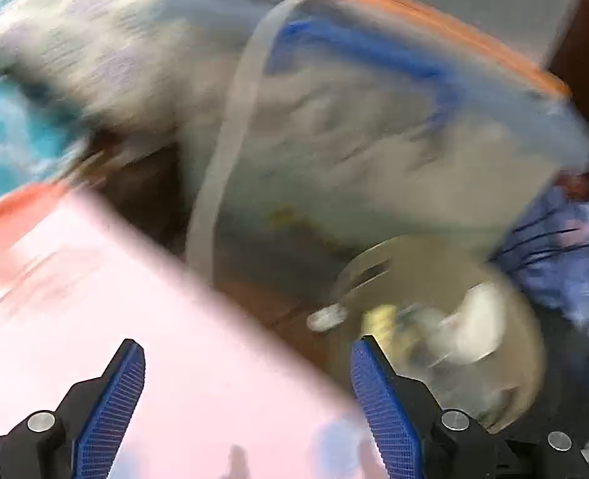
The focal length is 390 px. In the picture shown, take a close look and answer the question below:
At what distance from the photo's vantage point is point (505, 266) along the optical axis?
60.4 centimetres

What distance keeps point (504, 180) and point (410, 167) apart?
0.320ft

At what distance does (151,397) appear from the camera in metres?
0.216

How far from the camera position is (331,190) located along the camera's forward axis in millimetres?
404

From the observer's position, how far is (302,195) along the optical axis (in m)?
0.423

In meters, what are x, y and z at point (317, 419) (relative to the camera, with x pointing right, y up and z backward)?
(0.016, -0.112, -0.222)

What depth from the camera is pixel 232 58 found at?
34.3 cm

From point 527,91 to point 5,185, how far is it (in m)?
0.583

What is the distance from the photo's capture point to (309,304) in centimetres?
55.2

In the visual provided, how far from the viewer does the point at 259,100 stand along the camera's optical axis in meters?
0.362

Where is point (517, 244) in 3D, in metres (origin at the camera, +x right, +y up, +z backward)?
(0.390, -0.005, -0.589)

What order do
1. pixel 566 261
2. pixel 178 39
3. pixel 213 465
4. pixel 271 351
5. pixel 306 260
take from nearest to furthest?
pixel 213 465 < pixel 271 351 < pixel 178 39 < pixel 306 260 < pixel 566 261

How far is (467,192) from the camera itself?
35.1 centimetres

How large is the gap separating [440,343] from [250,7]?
1.148 feet

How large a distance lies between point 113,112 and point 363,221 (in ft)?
1.030

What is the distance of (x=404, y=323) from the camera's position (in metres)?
0.358

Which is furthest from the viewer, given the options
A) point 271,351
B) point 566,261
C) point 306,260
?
point 566,261

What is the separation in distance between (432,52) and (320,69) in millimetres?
103

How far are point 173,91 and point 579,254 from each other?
0.740m

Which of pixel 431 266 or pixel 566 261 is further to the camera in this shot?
pixel 566 261

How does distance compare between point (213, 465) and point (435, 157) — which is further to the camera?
point (435, 157)

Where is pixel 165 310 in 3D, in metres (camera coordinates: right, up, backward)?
(-0.094, -0.052, -0.266)
